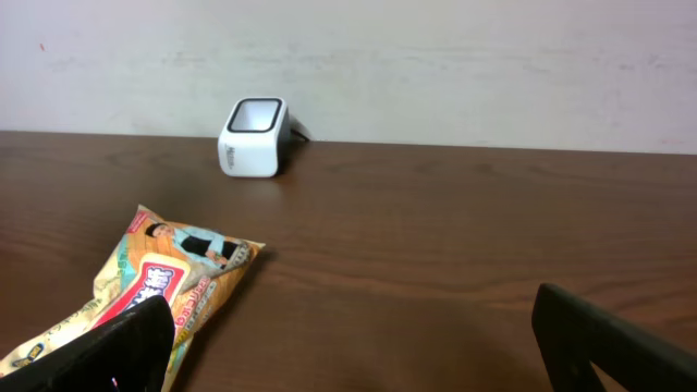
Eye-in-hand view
The point at (553, 29) has a depth from the camera of 47 centimetres.
From where the picture was taken, the point at (572, 249) is about 35 centimetres away.
Of the pair the point at (589, 370) and the point at (254, 206), the one farther out is the point at (254, 206).
Of the point at (447, 225) and the point at (478, 306), the lower depth value goes to the point at (478, 306).
